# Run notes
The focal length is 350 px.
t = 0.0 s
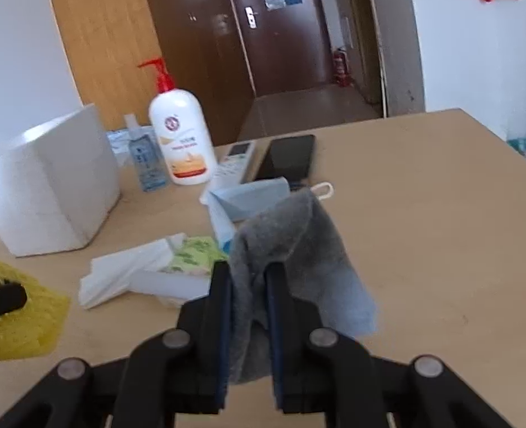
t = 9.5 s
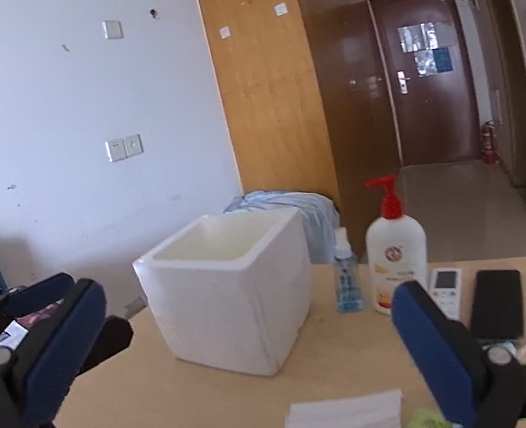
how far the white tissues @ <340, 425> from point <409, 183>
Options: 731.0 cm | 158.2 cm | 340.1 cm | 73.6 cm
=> 340.1 cm
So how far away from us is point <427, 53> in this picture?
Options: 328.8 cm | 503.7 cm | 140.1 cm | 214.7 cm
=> 328.8 cm
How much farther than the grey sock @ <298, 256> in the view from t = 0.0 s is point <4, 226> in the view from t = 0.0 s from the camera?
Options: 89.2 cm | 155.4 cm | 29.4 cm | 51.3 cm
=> 29.4 cm
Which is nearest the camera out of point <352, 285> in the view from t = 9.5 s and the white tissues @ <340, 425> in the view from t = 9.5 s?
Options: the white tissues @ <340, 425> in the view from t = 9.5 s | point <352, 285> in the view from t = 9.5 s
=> the white tissues @ <340, 425> in the view from t = 9.5 s
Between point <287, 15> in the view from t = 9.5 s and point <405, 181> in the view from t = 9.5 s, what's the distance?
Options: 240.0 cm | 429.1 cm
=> 240.0 cm
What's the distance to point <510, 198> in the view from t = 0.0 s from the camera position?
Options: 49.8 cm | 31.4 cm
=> 31.4 cm
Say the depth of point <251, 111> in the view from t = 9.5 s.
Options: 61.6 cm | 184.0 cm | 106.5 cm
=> 184.0 cm
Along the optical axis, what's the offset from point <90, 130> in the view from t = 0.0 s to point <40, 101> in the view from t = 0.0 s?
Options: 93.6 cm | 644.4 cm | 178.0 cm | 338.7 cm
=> 93.6 cm
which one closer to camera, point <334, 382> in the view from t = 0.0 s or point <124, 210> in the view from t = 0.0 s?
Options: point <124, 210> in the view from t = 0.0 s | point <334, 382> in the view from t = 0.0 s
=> point <334, 382> in the view from t = 0.0 s
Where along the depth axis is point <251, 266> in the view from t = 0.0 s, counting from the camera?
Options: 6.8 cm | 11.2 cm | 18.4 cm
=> 11.2 cm
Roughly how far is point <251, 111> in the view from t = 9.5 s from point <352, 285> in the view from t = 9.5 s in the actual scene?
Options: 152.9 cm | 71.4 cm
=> 152.9 cm
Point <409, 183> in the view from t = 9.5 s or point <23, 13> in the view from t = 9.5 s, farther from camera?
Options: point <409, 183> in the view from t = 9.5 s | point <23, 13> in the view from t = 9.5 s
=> point <409, 183> in the view from t = 9.5 s
